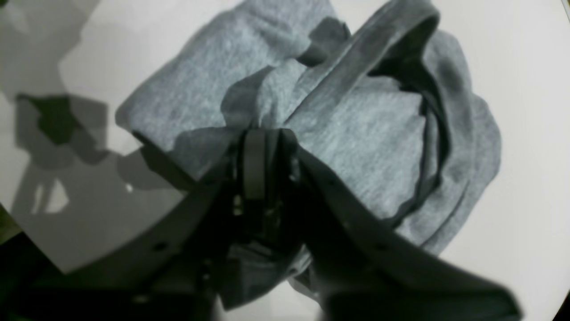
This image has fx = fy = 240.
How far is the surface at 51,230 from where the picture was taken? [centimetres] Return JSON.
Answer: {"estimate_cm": 14.7}
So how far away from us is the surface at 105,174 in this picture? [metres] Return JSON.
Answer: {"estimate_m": 0.151}
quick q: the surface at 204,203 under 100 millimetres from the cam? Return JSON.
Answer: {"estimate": true}
